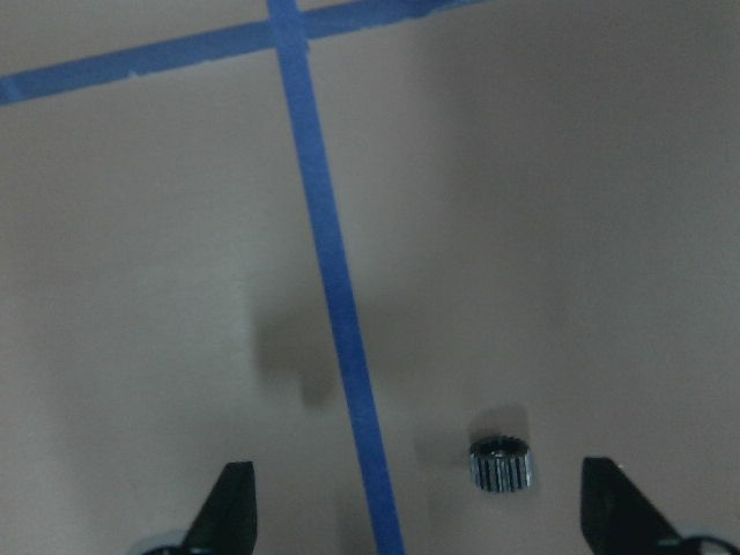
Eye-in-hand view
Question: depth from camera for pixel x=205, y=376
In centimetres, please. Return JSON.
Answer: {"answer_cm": 20.2}

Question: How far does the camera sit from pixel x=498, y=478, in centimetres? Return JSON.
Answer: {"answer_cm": 20.7}

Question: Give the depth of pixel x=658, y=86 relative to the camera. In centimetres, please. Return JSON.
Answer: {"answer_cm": 19.1}

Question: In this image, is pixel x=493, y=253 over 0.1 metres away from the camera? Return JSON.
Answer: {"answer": true}

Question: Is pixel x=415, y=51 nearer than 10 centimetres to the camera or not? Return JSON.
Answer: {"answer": false}

